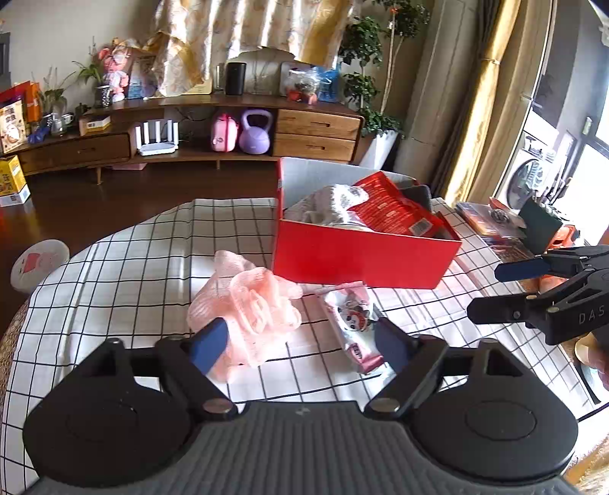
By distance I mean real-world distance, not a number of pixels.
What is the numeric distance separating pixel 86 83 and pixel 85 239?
3.404 ft

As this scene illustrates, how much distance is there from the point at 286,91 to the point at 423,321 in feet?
5.305

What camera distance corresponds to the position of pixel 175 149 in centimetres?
149.8

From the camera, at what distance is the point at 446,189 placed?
1652 millimetres

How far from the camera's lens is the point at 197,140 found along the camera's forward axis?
162.9cm

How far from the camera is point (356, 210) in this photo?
45.2 cm

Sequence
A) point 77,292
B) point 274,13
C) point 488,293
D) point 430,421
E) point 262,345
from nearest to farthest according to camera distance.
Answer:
point 430,421, point 262,345, point 77,292, point 488,293, point 274,13

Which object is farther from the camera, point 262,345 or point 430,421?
point 262,345

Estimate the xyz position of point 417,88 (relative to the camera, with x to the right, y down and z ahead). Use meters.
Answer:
(0.767, -1.091, 1.544)

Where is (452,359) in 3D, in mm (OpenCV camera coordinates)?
(51, 36, 82)

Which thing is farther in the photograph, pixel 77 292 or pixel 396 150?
pixel 396 150

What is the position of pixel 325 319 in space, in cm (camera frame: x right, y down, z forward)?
(3.1, 8.7, 36.9)

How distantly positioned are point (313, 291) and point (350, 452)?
0.359m

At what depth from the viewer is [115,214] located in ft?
4.035

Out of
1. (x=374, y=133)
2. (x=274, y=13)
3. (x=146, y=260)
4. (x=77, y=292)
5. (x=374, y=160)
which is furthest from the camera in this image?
(x=374, y=160)

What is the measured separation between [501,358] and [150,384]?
0.995 feet

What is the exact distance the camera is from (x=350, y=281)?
414 millimetres

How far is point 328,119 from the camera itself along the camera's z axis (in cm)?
150.4

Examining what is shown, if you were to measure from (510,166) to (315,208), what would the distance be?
1.859m

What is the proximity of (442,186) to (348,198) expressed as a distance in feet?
5.179

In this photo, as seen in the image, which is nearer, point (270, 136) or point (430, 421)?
point (430, 421)

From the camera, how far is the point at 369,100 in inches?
62.92

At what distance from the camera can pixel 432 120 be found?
61.21 inches
